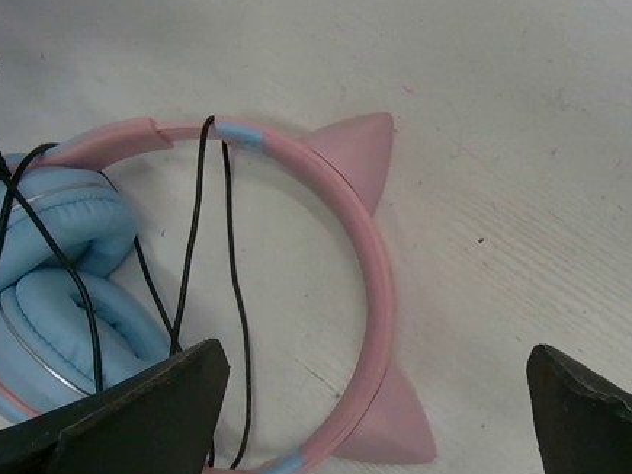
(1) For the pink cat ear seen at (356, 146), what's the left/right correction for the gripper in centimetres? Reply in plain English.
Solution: Best guess: 1.7 centimetres left.
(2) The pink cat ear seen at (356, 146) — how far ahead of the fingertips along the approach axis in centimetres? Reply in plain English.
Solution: About 15.3 centimetres.
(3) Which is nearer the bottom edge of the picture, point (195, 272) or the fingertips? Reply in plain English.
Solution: The fingertips are nearer the bottom of the picture than point (195, 272).
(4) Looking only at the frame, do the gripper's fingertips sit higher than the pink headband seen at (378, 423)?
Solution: Yes.
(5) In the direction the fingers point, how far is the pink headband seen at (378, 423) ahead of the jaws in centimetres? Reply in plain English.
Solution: I'd say 4.5 centimetres.
